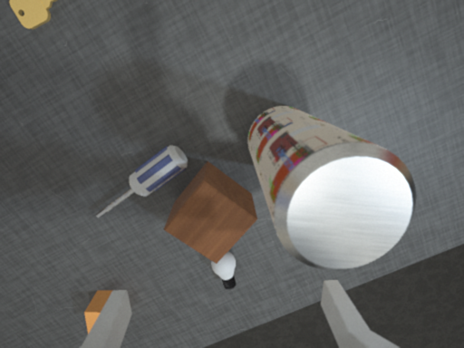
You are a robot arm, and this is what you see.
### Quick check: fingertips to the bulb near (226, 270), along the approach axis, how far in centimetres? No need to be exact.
10

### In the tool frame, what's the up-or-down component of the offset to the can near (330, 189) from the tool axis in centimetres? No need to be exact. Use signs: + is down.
-6

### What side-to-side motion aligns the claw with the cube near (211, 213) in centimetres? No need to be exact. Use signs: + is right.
-1

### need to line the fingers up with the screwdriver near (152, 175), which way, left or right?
left

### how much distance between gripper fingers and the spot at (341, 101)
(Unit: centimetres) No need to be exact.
17

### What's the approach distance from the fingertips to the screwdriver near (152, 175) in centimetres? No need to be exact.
10

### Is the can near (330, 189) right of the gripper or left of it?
right

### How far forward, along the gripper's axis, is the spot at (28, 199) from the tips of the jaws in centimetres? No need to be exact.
12

